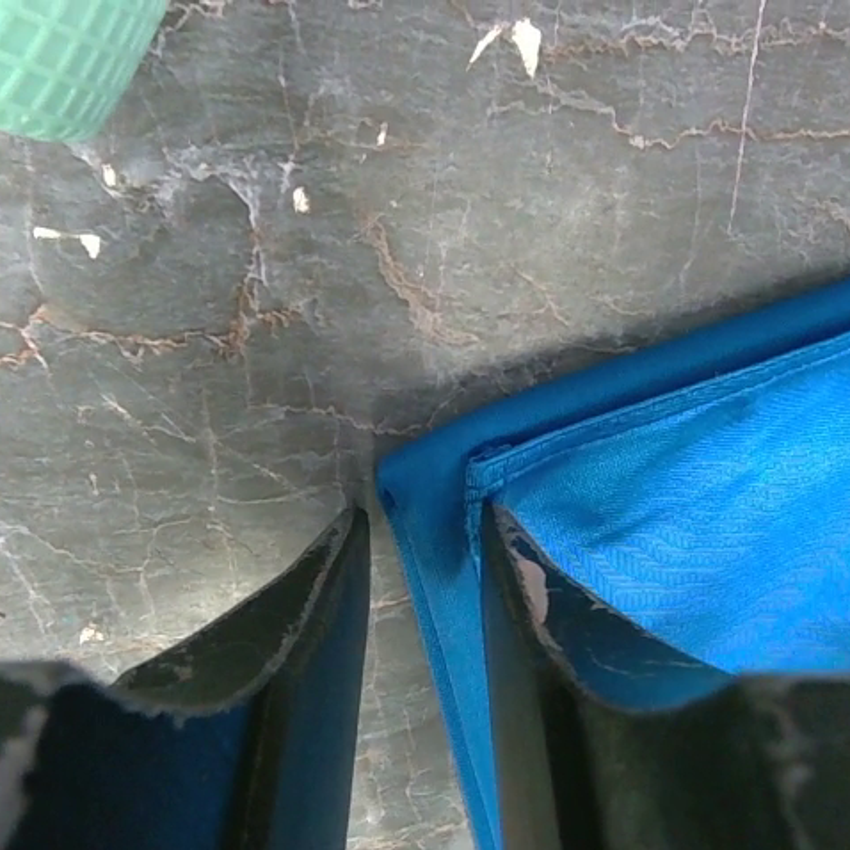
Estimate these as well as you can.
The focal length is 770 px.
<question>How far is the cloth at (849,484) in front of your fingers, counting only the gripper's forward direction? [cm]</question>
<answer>2.5 centimeters in the pointing direction.</answer>
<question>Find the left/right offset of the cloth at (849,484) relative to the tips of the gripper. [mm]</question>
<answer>About 102 millimeters to the right.</answer>
